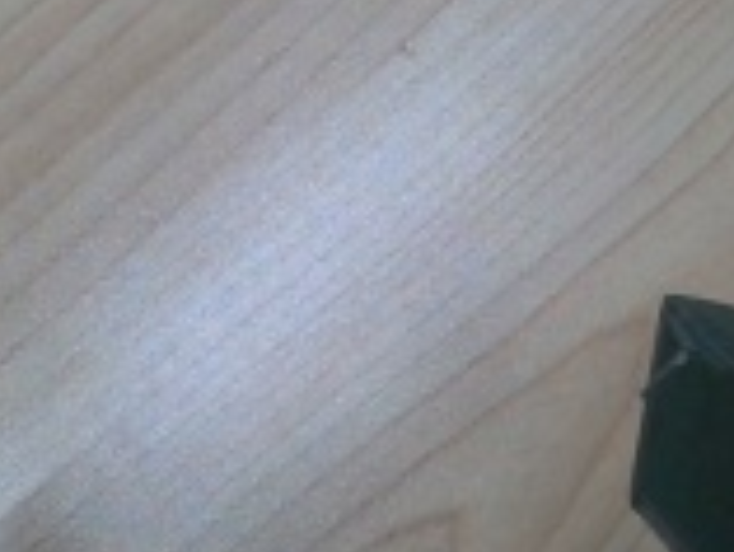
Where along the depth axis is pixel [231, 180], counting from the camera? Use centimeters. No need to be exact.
14cm
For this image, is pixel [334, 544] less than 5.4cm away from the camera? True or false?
false
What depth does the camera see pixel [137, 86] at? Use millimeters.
150mm
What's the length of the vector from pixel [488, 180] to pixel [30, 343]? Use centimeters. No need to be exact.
7cm
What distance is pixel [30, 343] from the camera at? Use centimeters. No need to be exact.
13cm
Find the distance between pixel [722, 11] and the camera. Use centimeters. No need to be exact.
17cm
